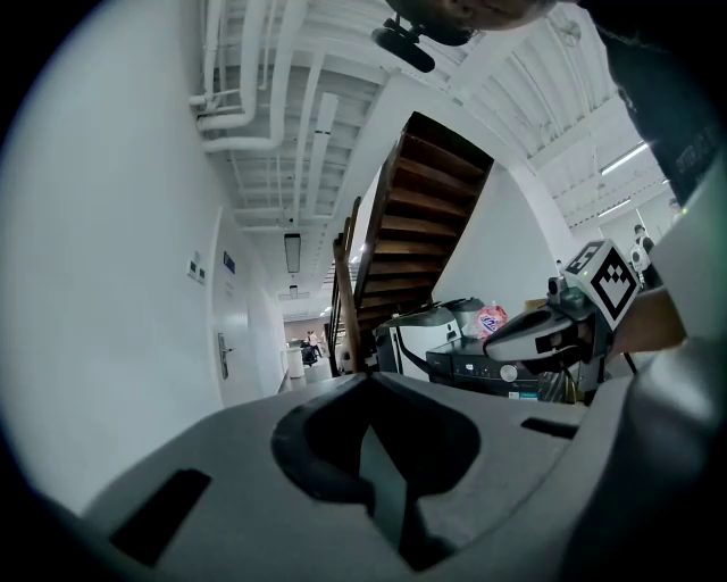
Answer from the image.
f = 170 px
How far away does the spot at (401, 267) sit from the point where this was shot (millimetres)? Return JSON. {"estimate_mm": 2166}
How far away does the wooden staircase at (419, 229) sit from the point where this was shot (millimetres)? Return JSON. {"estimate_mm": 1808}
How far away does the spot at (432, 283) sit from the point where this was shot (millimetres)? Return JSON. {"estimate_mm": 2586}
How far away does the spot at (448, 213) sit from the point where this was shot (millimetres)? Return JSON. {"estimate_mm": 1792}
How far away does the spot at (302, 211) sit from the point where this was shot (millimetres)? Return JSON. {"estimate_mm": 1759}
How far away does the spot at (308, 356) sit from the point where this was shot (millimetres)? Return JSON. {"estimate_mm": 5544}
